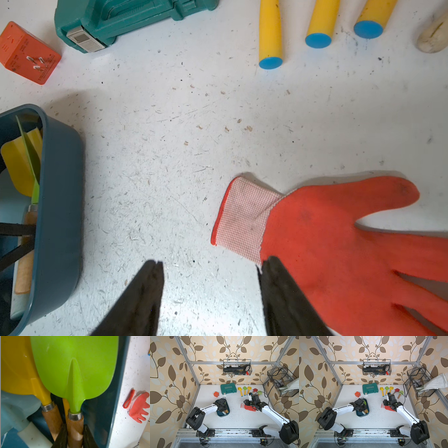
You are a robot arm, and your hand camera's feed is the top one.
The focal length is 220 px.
Q: Lateral shift needed to align the end effector with the storage box at column 61, row 210 (mm)?
A: 176 millimetres left
Q: The red glove at column 346, row 254 sits on which side of the fingers, left or right?
A: right
Q: What distance along the pointing axis separates the jaws from the storage box at column 61, row 210 (mm)?
A: 139 millimetres
